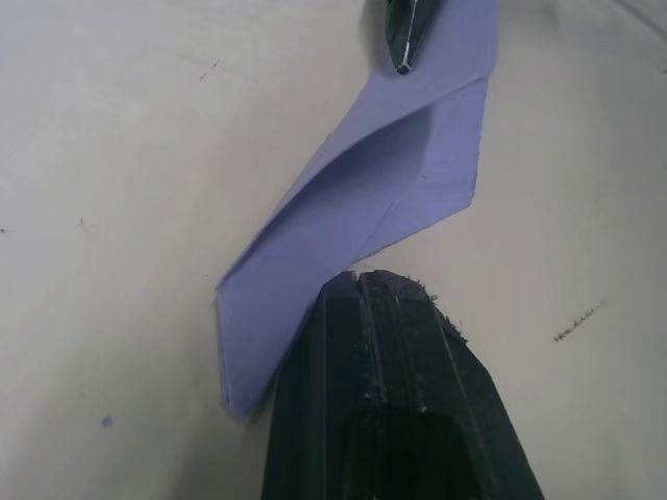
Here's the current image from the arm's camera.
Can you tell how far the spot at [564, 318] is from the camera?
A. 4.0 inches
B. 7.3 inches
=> A
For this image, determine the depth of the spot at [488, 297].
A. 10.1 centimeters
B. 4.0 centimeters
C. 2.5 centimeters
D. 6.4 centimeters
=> A
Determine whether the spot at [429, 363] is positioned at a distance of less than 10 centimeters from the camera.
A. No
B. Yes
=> B
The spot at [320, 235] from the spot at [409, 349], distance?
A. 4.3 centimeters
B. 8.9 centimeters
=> A
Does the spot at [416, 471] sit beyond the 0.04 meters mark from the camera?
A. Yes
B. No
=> A
